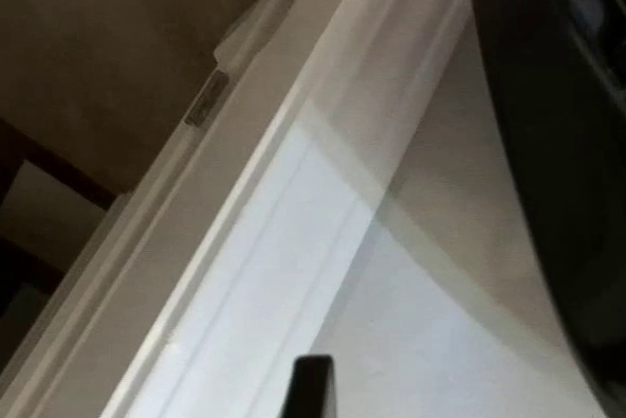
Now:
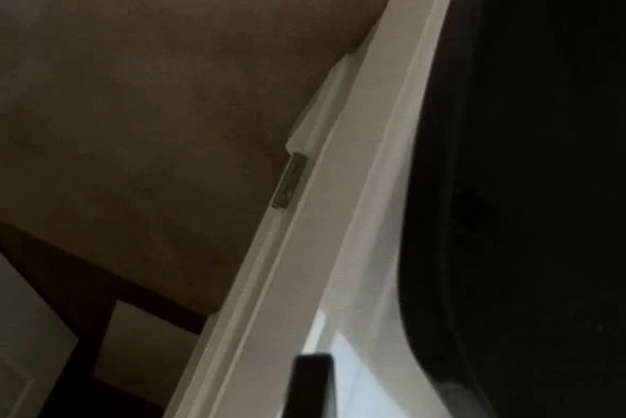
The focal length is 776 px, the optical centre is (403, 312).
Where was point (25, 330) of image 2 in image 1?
out of view
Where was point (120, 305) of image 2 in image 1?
[26, 165]
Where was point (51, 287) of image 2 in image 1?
out of view
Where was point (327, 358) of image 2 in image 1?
on the gripper
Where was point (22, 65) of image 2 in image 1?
out of view
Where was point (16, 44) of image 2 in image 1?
out of view
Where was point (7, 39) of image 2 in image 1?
out of view
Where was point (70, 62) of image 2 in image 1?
out of view
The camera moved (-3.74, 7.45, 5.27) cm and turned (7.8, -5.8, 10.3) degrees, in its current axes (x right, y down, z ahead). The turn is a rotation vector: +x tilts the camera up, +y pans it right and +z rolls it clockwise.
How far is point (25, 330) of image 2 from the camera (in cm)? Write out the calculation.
Same point in image 1: out of view, so can't triangulate
Depth ≈ 187.2 cm
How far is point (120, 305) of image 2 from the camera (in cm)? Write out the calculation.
Same point in image 1: (26, 165)
Lens distortion: small
With the camera's turn undone = (26, 165) rotated by (-7.8, 5.8, -10.3) degrees = (112, 335)
Parallax in y = 335 - 305 = 30 px
Pixels from centre = 335 - 312 = 23 px
Depth = (focal length * move down - pixels from centre * move ahead) / parallax = (776 * 7.45 - 23 * 5.27) / 30 = (5781.2 - 121.21) / 30 = 5659.99 / 30 = 188.7 cm
